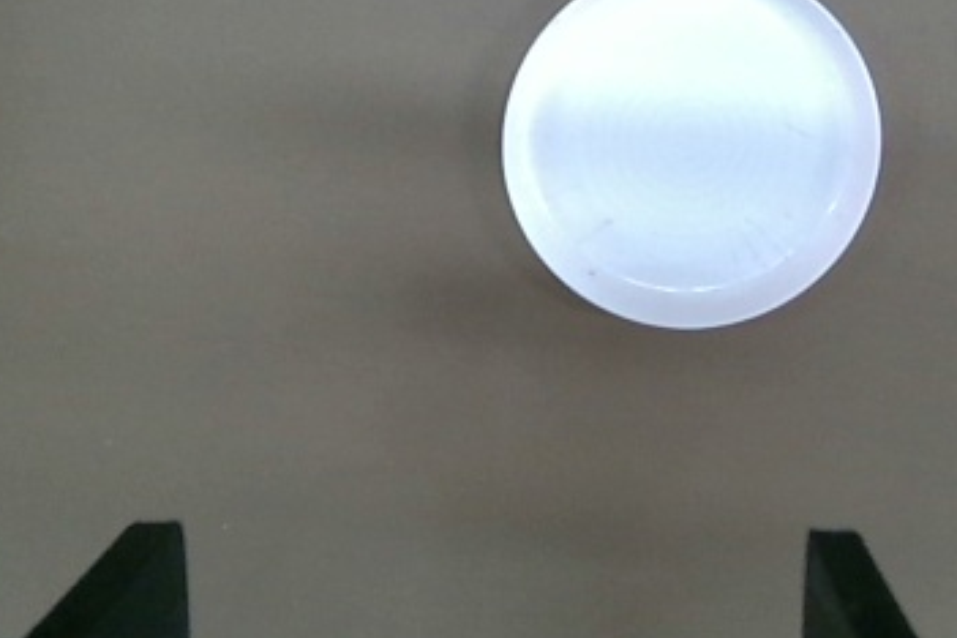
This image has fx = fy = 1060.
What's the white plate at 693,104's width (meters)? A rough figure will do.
0.19

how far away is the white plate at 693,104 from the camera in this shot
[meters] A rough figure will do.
0.52

